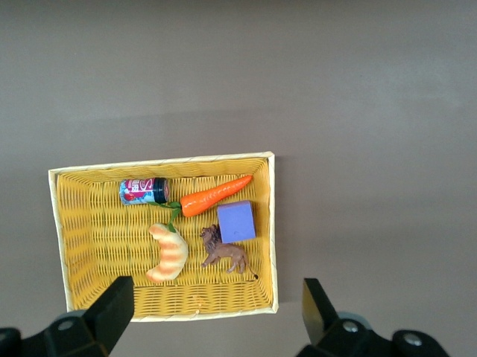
Question: To aim at the small can, where should the TCP go, across and up or down? Reply in plain English.
Answer: 14.9 cm to the left and 0.1 cm up in the gripper frame.

Question: How far away from the viewer does the small can sit? Tell me briefly.
Answer: Around 51.0 cm.

Question: Advance the TCP 50 cm along its approach direction: would it remain short of the toy carrot seen at (197,202)?
Answer: no

Question: Within 4 cm, is the end effector aimed at the toy carrot seen at (197,202)?
Answer: no

